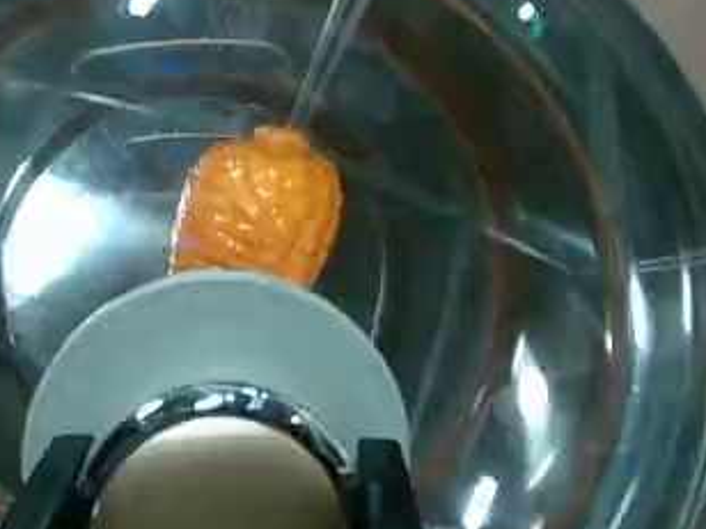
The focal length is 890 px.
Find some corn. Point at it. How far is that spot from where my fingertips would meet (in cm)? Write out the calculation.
Where the fingertips would meet: at (229, 484), depth ≈ 15.6 cm
Corn: at (257, 207), depth ≈ 23.7 cm
Ahead = object depth − fingertip depth = 23.7 − 15.6 = 8.1 cm
Right of the fingertips ≈ 0.3 cm
Down from the fingertips ≈ -4.8 cm
Straight-line distance = √(ahead² + right² + down²) = √(8.1² + 0.3² + (-4.8)²) = 9.4 cm
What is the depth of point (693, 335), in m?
0.20
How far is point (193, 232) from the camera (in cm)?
24.1
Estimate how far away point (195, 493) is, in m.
0.13
